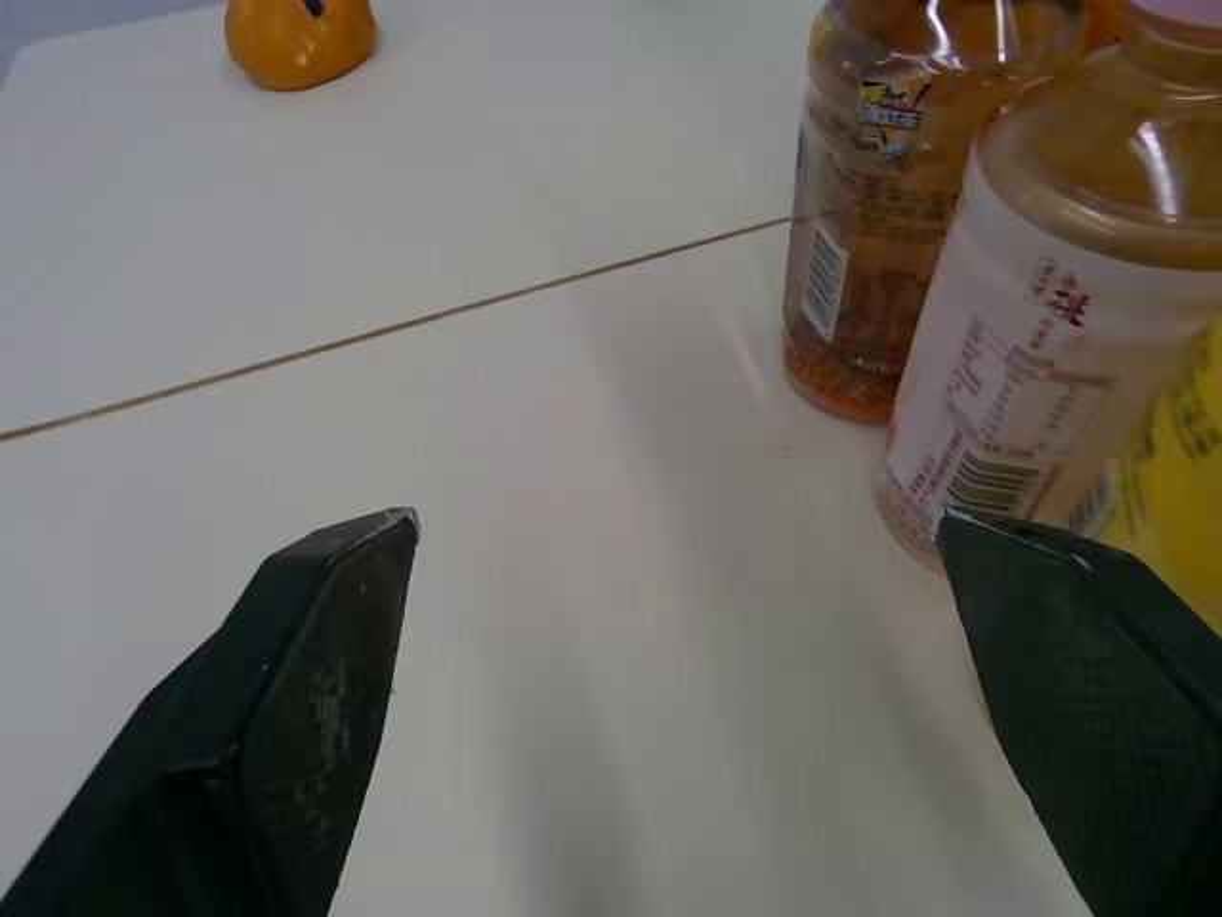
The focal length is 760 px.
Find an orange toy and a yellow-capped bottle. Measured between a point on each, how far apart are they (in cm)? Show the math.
Orange toy: at (291, 42), depth ≈ 40.7 cm
Yellow-capped bottle: at (909, 75), depth ≈ 16.5 cm
Offset across the image ≈ 28.1 cm
Depth offset = 40.7 - 16.5 = 24.2 cm
Distance = √(offset across the image² + depth offset²) = √(28.1² + 24.2²) = 37.1 cm
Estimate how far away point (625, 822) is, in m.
0.18
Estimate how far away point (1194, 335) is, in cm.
13.3
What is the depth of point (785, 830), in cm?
17.3
